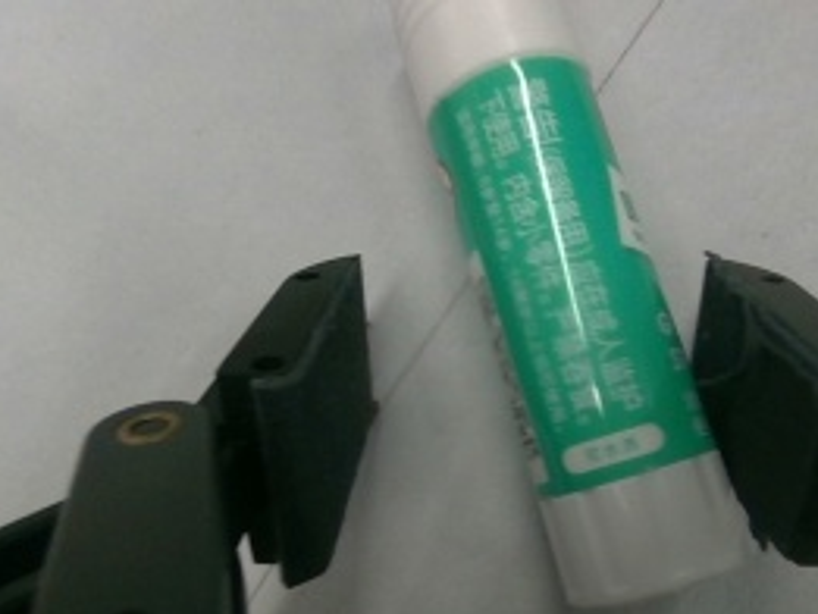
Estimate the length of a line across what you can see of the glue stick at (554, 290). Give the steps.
Actual size ≈ 2.2 cm
Endpoints: (490, 312), (651, 259)
Apparent size = √((651 - 490)² + (312 - 259)²) = 169 px
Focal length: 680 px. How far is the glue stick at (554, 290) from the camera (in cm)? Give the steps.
Depth = focal length · actual size / apparent size = 680 · 2.2 / 169 = 8.9 cm
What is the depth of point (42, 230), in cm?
10.6
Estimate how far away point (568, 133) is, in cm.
8.6
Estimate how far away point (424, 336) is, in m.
0.105
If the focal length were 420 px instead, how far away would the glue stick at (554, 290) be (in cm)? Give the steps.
Depth = focal length · actual size / apparent size = 420 · 2.2 / 169 = 5.5 cm
